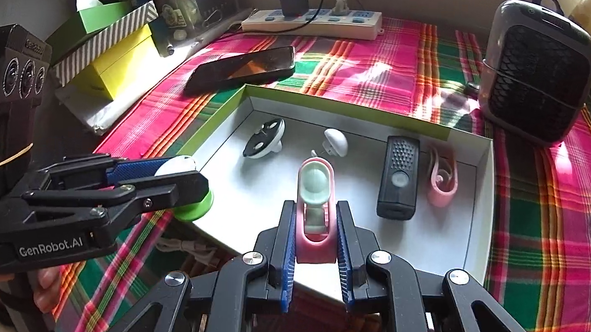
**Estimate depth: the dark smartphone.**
About 32.8 cm

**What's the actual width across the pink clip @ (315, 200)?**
About 1.7 cm

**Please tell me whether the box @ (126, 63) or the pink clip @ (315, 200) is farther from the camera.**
The box

